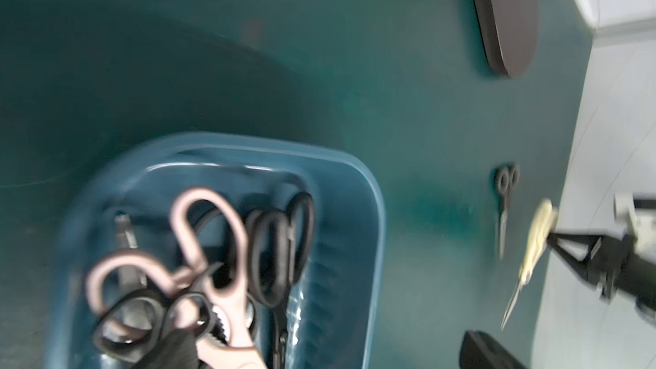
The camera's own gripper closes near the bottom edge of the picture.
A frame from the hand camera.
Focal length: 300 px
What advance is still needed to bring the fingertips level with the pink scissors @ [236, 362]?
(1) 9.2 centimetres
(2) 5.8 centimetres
(2) 5.8 centimetres
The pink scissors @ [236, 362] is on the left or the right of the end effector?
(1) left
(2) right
(1) left
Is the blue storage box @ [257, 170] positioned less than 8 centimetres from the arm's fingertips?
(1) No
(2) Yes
(1) No
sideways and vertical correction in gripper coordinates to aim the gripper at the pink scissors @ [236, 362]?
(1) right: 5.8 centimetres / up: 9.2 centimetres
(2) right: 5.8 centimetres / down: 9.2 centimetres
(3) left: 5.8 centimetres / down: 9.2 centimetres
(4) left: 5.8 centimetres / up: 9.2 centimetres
(3) left: 5.8 centimetres / down: 9.2 centimetres
